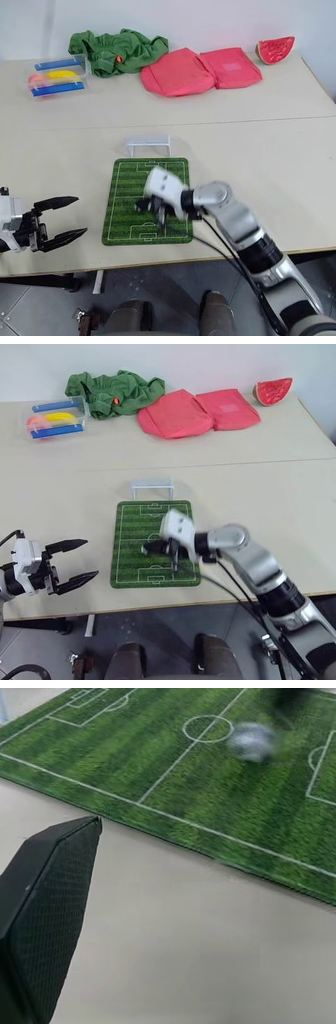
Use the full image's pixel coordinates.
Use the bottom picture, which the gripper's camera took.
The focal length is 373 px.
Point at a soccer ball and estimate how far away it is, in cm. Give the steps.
Pixel: (250, 741)
Edge pixels: (228, 738), (276, 746)
Size in pixels = √((276 − 228)² + (746 − 738)²) = 49 px
Physical size ≈ 3.0 cm
Distance = focal length × physical size / size in pixels = 373 × 3.0 / 49 = 22.8 cm
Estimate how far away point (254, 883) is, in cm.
15.1
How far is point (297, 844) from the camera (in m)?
0.165
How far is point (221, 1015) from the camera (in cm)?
11.3
